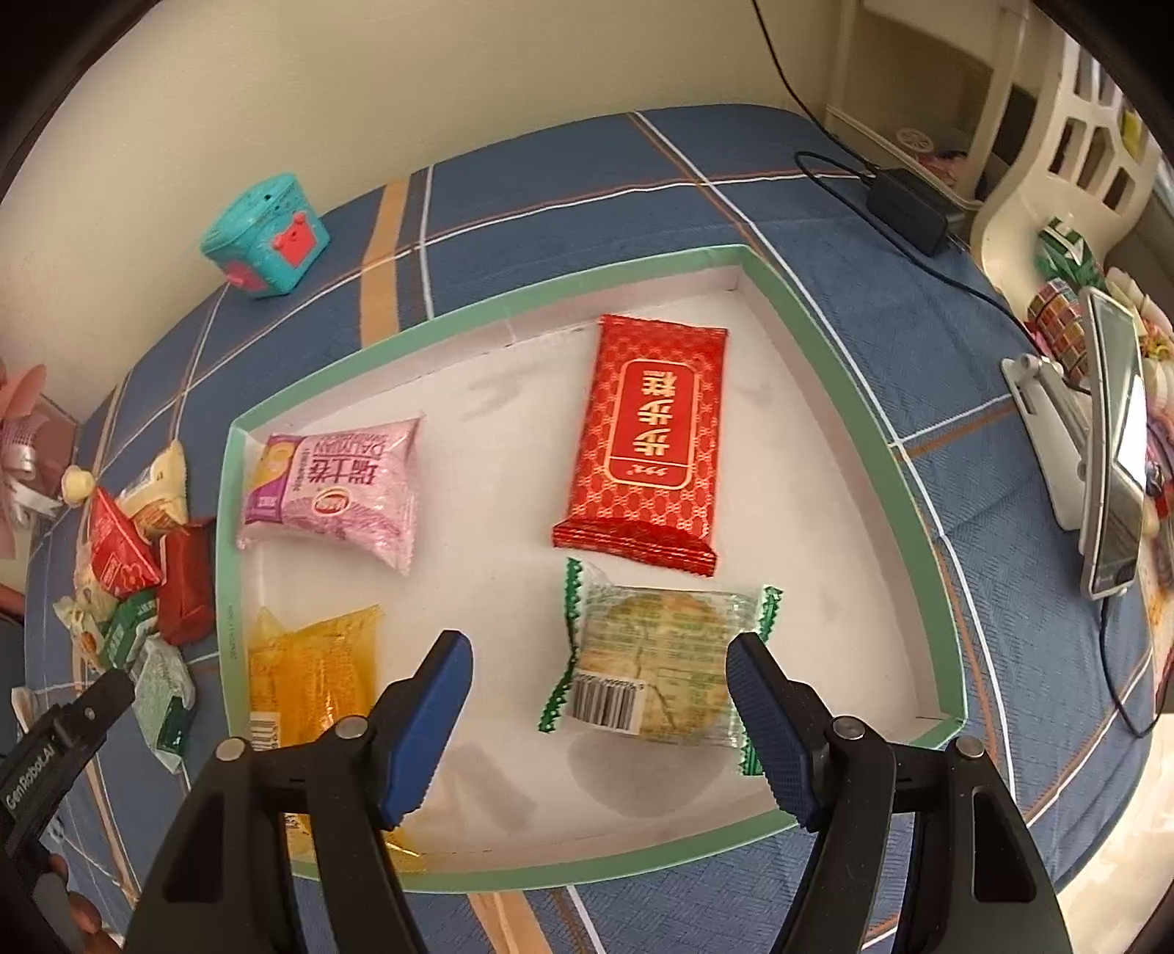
1. If the pink pack at x=344, y=485 is the target, which direction of camera turn would correct the aim, right or left?
a: right
b: left
b: left
2. In a mirror-image copy of this photo, is the red pack at x=646, y=472 to the right or left of the yellow packet at x=312, y=677?
a: left
b: right
a: left
3. From the camera's view, which side of the red pack at x=646, y=472 faces away from the pink pack at x=344, y=485, right or left, so a sideways reach there won't hit the pink pack at x=344, y=485?
a: right
b: left
a: right
4. If the image centre were the origin and the x-axis pointed left, would the yellow packet at x=312, y=677's x value be positive or negative?
a: positive
b: negative
a: positive
